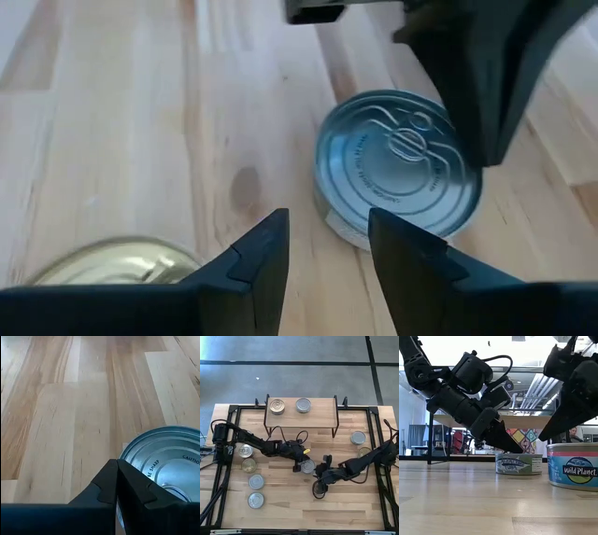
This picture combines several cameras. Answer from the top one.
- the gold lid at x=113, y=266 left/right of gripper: left
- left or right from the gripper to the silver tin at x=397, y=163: right
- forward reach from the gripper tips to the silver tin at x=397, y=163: 4.5 cm
